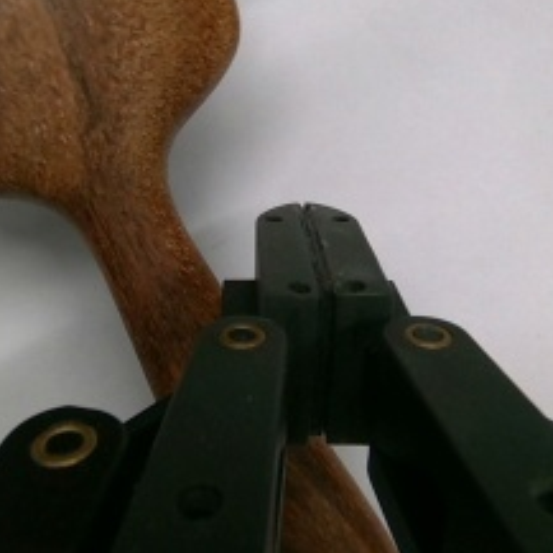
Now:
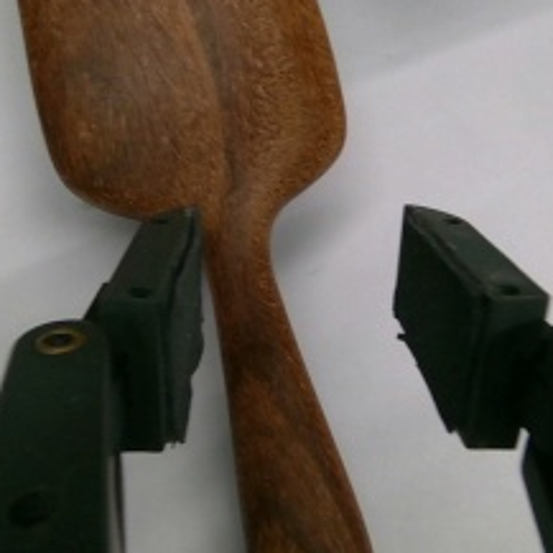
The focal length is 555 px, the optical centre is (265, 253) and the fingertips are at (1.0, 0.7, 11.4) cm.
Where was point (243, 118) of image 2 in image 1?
[85, 15]
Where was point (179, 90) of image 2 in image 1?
out of view
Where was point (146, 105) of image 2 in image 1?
out of view
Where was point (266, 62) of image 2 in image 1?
out of view
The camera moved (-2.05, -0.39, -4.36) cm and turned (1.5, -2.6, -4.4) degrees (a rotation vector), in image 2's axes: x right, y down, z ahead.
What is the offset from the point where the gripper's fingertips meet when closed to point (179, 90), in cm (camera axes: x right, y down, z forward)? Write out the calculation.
In image 1: out of view, so can't triangulate
Estimated depth ~ 14.1 cm
Right of the camera = (x - centre x) * depth / focal length = (179 - 265) * 14.1 / 555 = -2.2 cm
Down from the camera = (y - centre y) * depth / focal length = (90 - 253) * 14.1 / 555 = -4.1 cm
From the fingertips = (right, down, depth) - fingertips = (-2.2, -4.1, 14.1) - (1.0, 0.7, 11.4) = (-3.2, -4.8, 2.7) cm
Would the fingertips close on that exact spot? no
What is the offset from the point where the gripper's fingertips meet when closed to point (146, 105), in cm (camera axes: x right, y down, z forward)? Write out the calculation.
In image 1: out of view, so can't triangulate
Estimated depth ~ 13.9 cm
Right of the camera = (x - centre x) * depth / focal length = (146 - 265) * 13.9 / 555 = -3.0 cm
Down from the camera = (y - centre y) * depth / focal length = (105 - 253) * 13.9 / 555 = -3.7 cm
From the fingertips = (right, down, depth) - fingertips = (-3.0, -3.7, 13.9) - (1.0, 0.7, 11.4) = (-4.0, -4.4, 2.5) cm
Would the fingertips close on that exact spot? no
